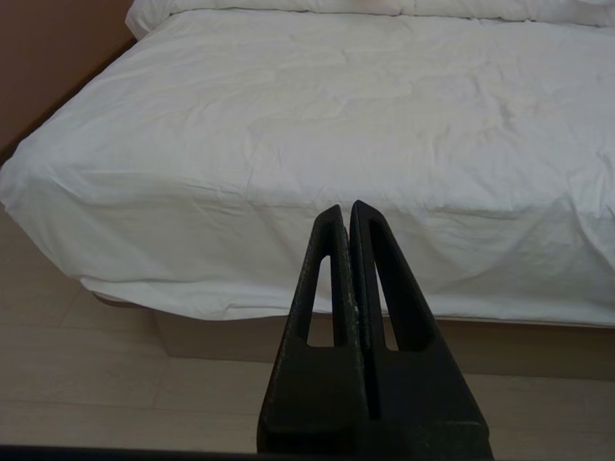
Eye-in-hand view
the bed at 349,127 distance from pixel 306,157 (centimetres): 12.1
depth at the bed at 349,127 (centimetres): 74.5
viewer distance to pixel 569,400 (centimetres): 98.0
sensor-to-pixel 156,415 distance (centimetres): 92.0
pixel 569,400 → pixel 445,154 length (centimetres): 71.1
